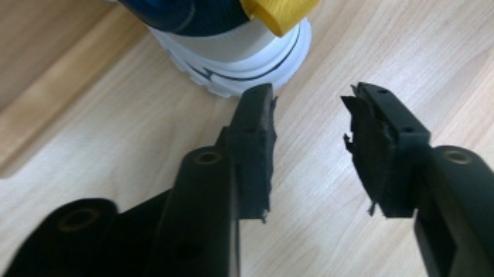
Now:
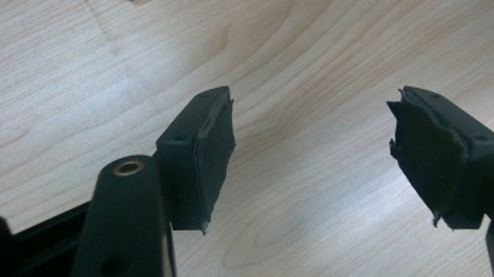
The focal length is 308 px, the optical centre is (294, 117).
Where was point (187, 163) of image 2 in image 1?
on the gripper
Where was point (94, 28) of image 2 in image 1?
out of view
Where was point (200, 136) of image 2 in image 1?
on the gripper
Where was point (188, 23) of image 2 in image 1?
[72, 180]
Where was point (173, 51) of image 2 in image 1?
hidden
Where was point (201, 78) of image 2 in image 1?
hidden
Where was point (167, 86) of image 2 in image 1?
hidden
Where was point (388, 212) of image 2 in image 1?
out of view
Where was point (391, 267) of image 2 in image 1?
out of view
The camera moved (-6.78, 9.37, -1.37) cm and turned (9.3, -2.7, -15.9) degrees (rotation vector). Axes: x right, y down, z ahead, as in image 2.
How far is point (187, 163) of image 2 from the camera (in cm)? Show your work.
Match in image 1: it moves with the camera, so can't triangulate
Depth: about 7.8 cm
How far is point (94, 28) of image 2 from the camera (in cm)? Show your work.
Match in image 1: out of view, so can't triangulate
Depth: about 19.4 cm
